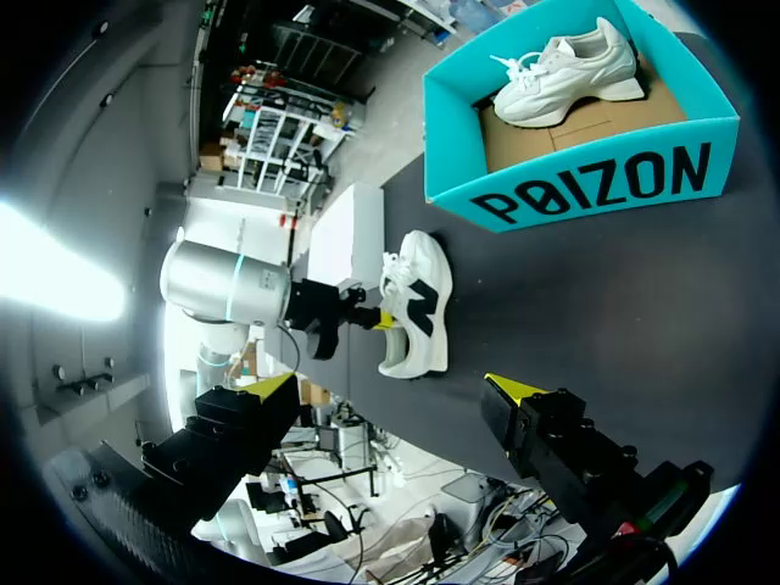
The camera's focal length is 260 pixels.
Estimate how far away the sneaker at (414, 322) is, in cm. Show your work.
Actual size ≈ 28.1 cm
Endpoints: (414, 377), (416, 231)
Apparent size = √((416 − 414)² + (377 − 231)²) = 146 px
Distance from the camera = focal length × actual size / apparent size = 260 × 28.1 / 146 = 50.0 cm
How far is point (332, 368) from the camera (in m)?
0.927
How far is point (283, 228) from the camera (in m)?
4.725
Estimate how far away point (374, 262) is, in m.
0.668
